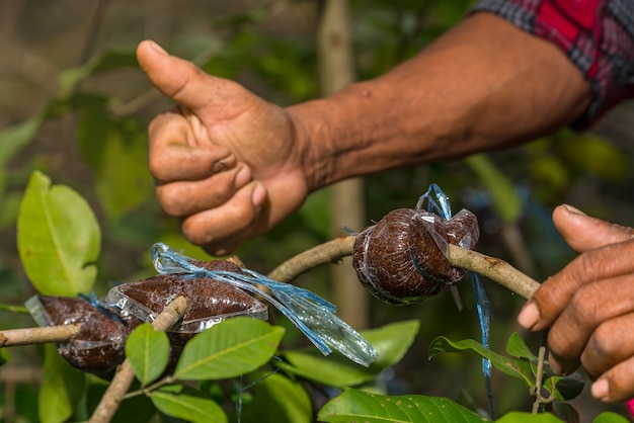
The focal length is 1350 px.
Which is nearer to us in this shot, the soil ball wrapped in plastic at x=411, y=254 or the green leaf at x=345, y=367? Answer: the soil ball wrapped in plastic
Not the length, the width: how wide is the soil ball wrapped in plastic at x=411, y=254? [cm] Answer: ~5.2 cm
Roughly how long would you say the soil ball wrapped in plastic at x=411, y=254 is? [cm] Answer: ~7.4 cm
Edge to edge, how wide is the green leaf at x=345, y=367? [cm] Answer: ~3.6 cm
Camera distance of the twig at x=455, y=258? [cm] Answer: ~75.5 cm
